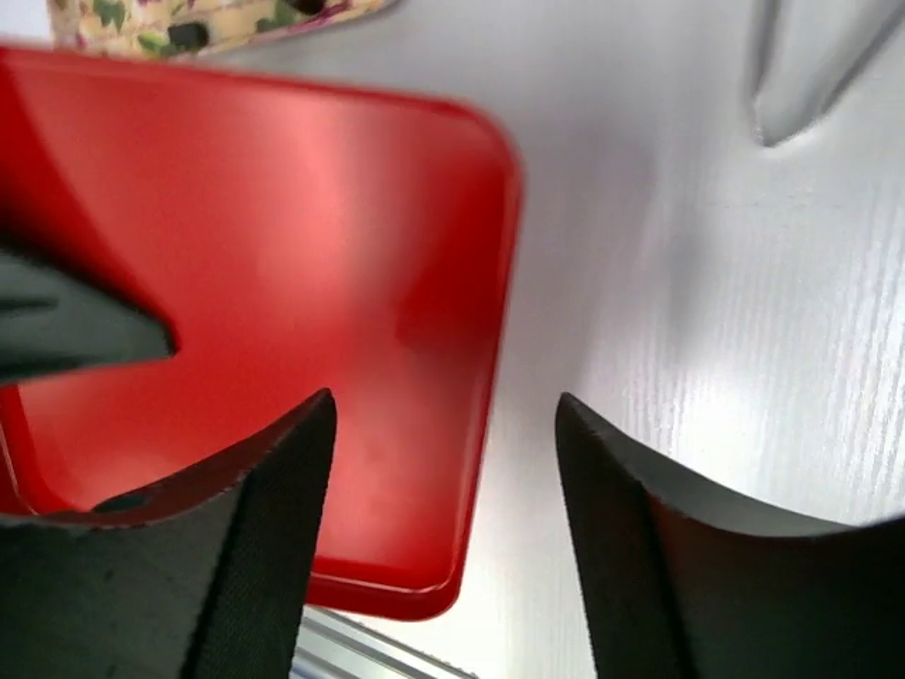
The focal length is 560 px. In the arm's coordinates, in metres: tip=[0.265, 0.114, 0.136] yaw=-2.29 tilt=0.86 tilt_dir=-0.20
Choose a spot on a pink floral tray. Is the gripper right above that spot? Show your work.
Pink floral tray: pixel (146, 28)
Going straight down, the gripper lands at: (493, 382)
Error right in the picture ≈ -0.290 m
Error up in the picture ≈ 0.181 m
Picture right, in the arm's axes = (cos(yaw), sin(yaw)) = (cos(-2.29), sin(-2.29)) = (-0.659, -0.752)
Picture up, in the arm's axes = (-sin(yaw), cos(yaw)) = (0.752, -0.659)
Move = error right × picture right + error up × picture up = -0.290 × (-0.659, -0.752) + 0.181 × (0.752, -0.659) = (0.327, 0.099) m
Goal = tip + move = (0.265, 0.114) + (0.327, 0.099) = (0.592, 0.213) m
Length of the move = √(0.327² + 0.099²) = 0.342 m
Lined up (within 0.02 m)? 0.342 ≥ 0.02, so no
